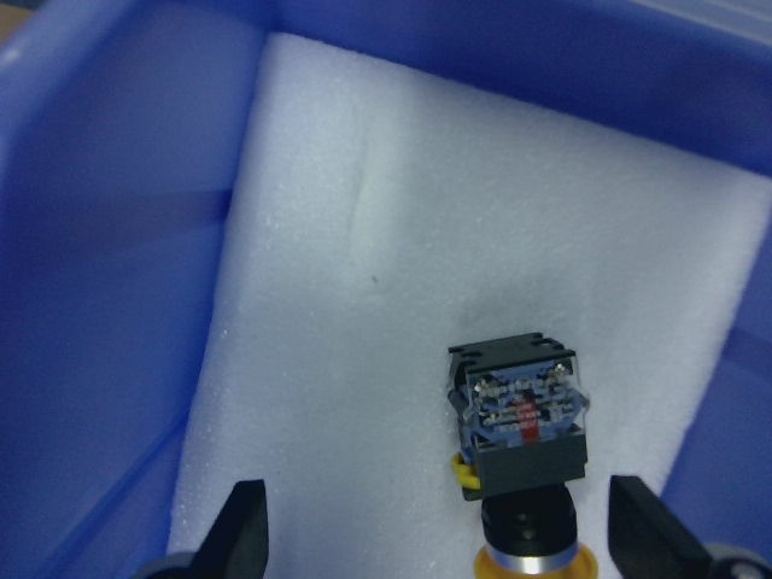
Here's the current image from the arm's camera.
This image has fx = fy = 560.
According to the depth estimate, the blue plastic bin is 4.6 inches from the camera.
